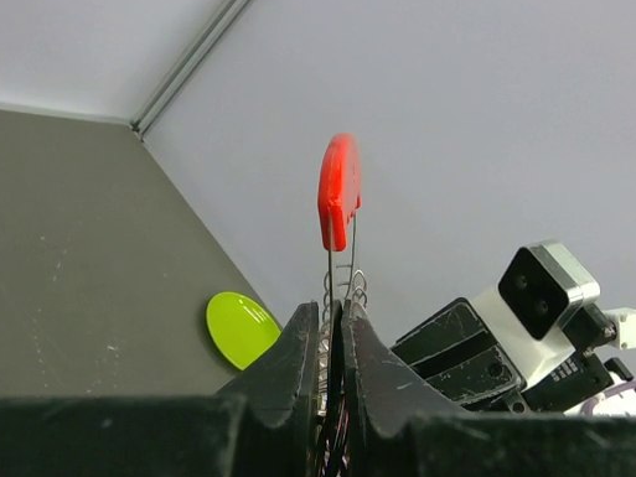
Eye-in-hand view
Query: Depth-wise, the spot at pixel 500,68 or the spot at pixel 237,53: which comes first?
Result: spot at pixel 500,68
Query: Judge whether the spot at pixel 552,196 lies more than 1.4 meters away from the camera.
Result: no
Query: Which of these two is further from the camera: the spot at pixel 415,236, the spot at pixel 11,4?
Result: spot at pixel 415,236
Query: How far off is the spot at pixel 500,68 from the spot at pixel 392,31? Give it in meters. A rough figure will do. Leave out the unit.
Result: 0.18
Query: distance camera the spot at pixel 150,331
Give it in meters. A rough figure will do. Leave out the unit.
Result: 0.63
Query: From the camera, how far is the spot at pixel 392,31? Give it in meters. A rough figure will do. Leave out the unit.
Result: 0.78
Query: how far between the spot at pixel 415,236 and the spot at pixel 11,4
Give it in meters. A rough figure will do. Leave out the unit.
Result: 0.65
